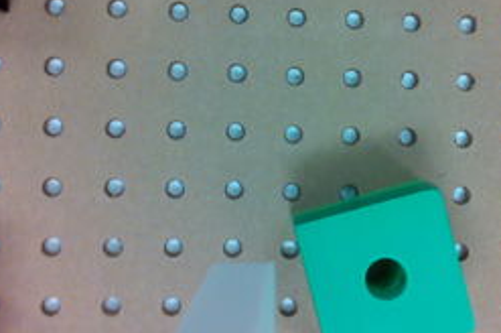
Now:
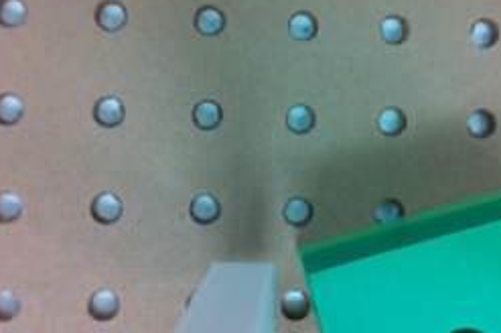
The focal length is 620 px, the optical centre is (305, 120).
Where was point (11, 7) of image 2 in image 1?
[116, 65]
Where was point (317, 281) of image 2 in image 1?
[300, 230]
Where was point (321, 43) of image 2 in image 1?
[306, 87]
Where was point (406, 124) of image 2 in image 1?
[360, 137]
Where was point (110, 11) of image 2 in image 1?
[177, 67]
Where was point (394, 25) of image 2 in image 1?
[352, 74]
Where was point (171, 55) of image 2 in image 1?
[213, 95]
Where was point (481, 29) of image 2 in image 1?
[408, 77]
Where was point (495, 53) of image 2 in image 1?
[416, 92]
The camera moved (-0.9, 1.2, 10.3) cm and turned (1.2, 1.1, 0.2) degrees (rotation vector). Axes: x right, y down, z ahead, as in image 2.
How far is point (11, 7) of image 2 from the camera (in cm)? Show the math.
Same point in image 1: (116, 65)
Lens distortion: small
Corrected for the turn = (116, 65) rotated by (-1.2, -1.1, -0.2) degrees = (103, 78)
Shift in x = 103 - 11 = 92 px
Pixels from centre = 103 - 305 = -202 px
Depth = (focal length · move right - pixels from centre · move ahead) / shift = (620 · (-0.9) - (-202) · 10.3) / 92 = (-558 - (-2080.6)) / 92 = 1522.6 / 92 = 16.6 cm
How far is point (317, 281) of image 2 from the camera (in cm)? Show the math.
Same point in image 1: (300, 230)
Lens distortion: small
Corrected for the turn = (300, 230) rotated by (-1.2, -1.1, -0.2) degrees = (288, 244)
Shift in y = 244 - 281 = -37 px
Pixels from centre = 244 - 120 = 124 px
Depth = (focal length · move down - pixels from centre · move ahead) / shift = (620 · 1.2 - 124 · 10.3) / (-37) = (744 - 1277.2) / (-37) = -533.2 / (-37) = 14.4 cm
